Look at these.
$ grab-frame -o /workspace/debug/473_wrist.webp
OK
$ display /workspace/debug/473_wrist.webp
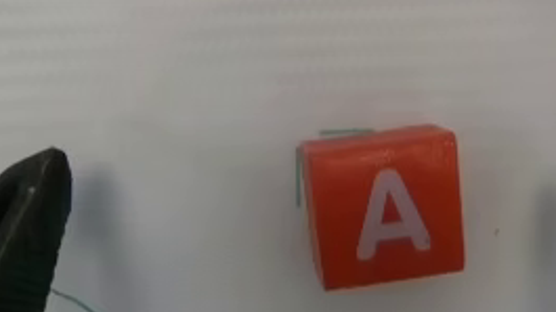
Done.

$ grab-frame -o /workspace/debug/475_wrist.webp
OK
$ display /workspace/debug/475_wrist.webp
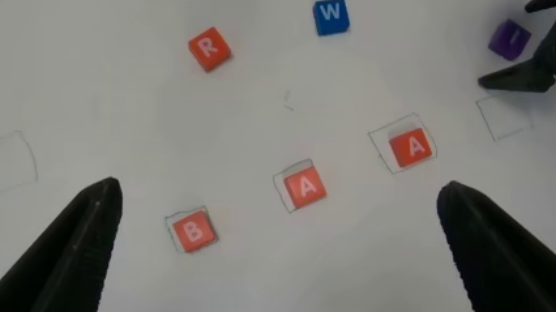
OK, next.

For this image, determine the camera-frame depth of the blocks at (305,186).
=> The camera is 398 millimeters from the blocks at (305,186).
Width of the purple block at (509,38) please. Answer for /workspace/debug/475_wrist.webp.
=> My estimate is 33 millimeters.
